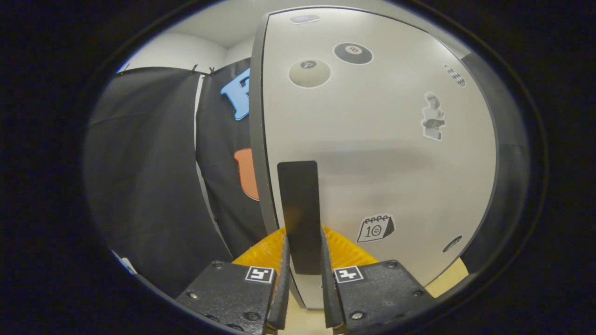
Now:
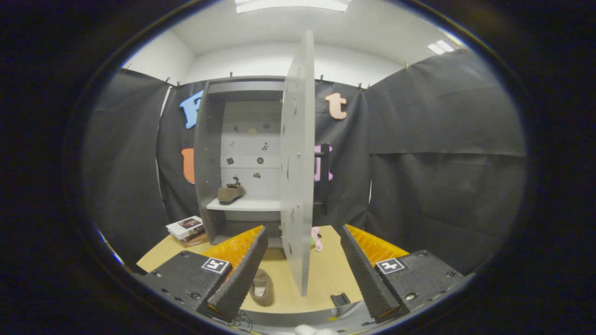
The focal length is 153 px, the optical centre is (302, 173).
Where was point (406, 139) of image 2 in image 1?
out of view
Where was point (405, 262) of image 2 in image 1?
on the gripper
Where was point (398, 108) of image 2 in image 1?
out of view
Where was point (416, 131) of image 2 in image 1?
out of view
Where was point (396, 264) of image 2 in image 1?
on the gripper
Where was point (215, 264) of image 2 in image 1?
on the gripper
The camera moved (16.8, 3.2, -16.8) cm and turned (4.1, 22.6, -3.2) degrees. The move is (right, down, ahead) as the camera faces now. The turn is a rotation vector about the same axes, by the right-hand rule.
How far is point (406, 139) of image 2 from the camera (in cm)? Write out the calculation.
Match in image 1: out of view, so can't triangulate
Estimated depth ≈ 40.0 cm
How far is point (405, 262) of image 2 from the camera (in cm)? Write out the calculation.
Match in image 1: it moves with the camera, so can't triangulate
Estimated depth ≈ 5.6 cm
